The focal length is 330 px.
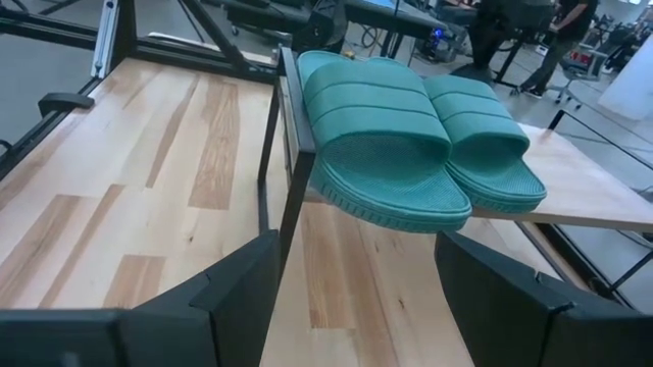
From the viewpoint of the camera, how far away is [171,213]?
1.197 feet

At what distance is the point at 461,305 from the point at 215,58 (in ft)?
2.390

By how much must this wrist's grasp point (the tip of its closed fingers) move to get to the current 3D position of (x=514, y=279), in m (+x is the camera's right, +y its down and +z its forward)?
(0.029, 0.002, -0.039)

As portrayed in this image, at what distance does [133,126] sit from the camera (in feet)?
1.538

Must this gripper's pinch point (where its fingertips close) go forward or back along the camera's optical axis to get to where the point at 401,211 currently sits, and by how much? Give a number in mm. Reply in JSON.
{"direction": "forward", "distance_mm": 80}

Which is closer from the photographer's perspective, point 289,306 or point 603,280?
point 289,306

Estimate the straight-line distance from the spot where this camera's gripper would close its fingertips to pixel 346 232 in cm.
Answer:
30.6

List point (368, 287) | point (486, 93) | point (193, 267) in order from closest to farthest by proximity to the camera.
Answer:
point (486, 93)
point (193, 267)
point (368, 287)

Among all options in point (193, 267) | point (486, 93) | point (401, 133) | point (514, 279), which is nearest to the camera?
point (514, 279)

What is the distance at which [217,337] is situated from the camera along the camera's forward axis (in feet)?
0.197

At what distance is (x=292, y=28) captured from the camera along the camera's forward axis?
3.389 ft

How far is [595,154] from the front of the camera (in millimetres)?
3396

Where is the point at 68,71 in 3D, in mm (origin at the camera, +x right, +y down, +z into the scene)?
(-431, -189, 545)

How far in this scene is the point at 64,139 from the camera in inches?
16.25

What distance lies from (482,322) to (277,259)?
0.057 metres

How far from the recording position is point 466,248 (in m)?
0.089

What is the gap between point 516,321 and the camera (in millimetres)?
67

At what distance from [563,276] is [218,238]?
0.460 m

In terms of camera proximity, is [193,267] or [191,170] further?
[191,170]

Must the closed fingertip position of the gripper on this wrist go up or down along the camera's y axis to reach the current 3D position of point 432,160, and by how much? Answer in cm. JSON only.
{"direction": "up", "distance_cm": 3.6}

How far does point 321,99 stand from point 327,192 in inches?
2.66

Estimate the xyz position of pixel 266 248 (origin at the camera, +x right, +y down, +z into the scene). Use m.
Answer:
(-0.016, 0.017, 0.089)

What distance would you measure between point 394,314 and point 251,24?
0.964 meters

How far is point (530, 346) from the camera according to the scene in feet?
0.209

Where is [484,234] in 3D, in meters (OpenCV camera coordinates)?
(0.230, 0.073, 0.484)

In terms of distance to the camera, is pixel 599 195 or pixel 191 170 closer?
pixel 599 195

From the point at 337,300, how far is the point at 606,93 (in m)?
6.168
